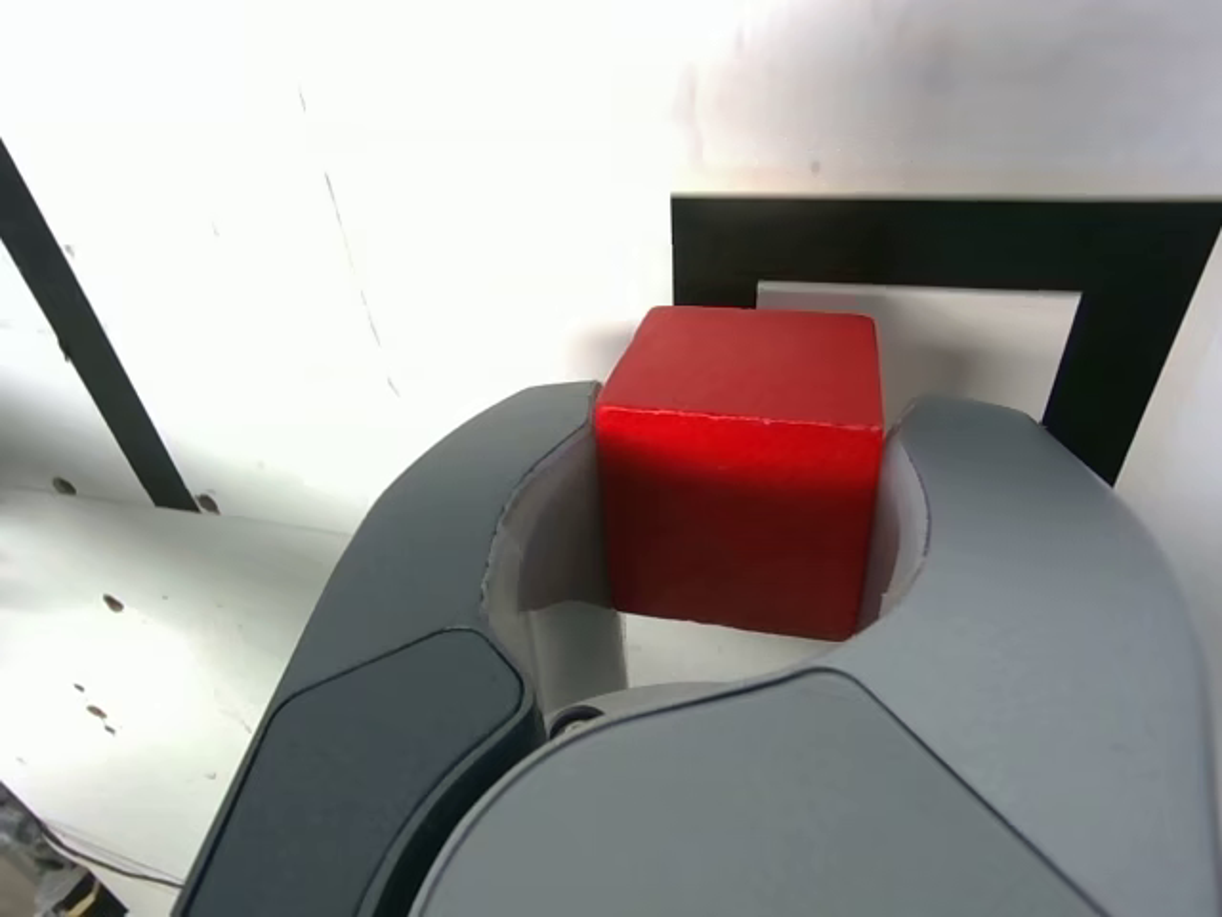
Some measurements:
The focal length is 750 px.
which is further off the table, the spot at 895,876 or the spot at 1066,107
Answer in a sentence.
It's the spot at 895,876.
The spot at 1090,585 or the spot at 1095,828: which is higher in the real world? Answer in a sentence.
It's the spot at 1095,828.
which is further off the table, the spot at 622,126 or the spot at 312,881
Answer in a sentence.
The spot at 312,881 is higher.
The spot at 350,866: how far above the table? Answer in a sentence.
Its height is 0.130 m.
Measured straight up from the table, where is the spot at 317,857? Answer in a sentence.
It's 0.130 m up.
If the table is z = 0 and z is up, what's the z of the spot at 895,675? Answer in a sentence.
It's 0.107 m up.
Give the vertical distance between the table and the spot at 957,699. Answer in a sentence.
It's 0.109 m up.
